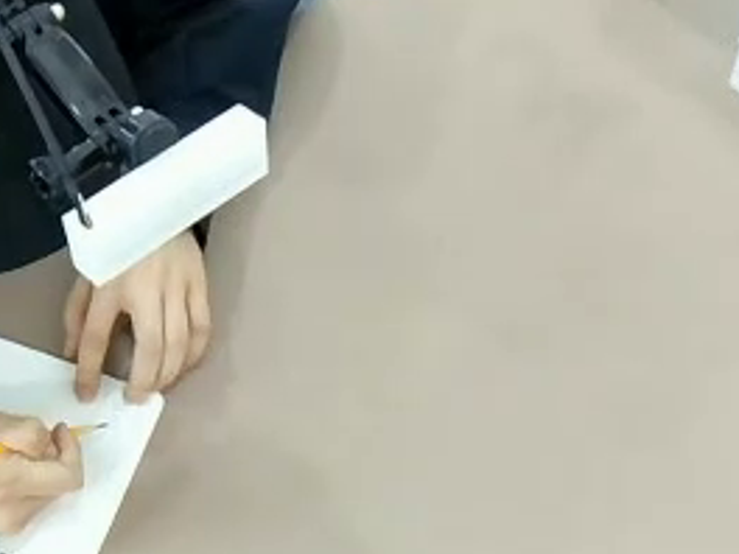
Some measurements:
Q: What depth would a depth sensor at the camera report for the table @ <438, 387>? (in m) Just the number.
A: 0.647
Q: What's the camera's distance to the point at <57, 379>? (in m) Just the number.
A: 0.628
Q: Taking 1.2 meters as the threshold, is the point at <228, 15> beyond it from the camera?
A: No.
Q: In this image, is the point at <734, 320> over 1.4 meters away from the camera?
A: No.
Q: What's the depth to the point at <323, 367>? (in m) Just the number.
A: 0.648
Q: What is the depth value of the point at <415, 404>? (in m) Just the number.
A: 0.641
